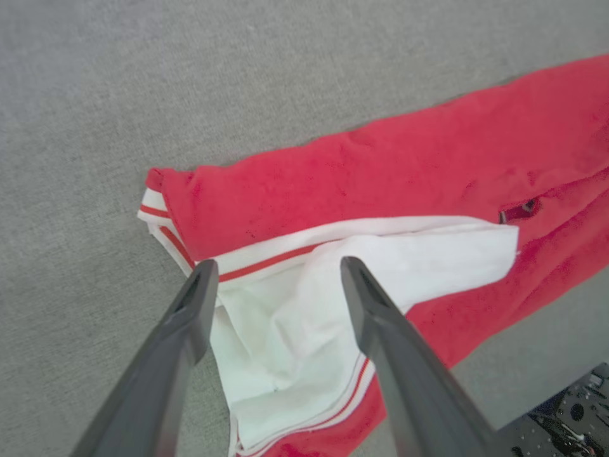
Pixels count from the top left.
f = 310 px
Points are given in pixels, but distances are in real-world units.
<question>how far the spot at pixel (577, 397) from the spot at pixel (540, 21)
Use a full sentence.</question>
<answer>The spot at pixel (577, 397) and the spot at pixel (540, 21) are 0.533 metres apart.</answer>
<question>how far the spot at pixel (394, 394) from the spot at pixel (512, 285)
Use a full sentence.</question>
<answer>The spot at pixel (394, 394) and the spot at pixel (512, 285) are 0.181 metres apart.</answer>
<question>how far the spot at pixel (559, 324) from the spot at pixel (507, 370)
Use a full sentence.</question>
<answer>The spot at pixel (559, 324) and the spot at pixel (507, 370) are 0.050 metres apart.</answer>
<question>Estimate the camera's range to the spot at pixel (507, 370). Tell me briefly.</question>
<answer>The spot at pixel (507, 370) sits 0.209 metres from the camera.</answer>
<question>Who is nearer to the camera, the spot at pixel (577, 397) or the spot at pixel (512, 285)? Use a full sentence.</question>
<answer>From the camera's viewpoint, the closer of the spot at pixel (577, 397) and the spot at pixel (512, 285) is the spot at pixel (512, 285).</answer>
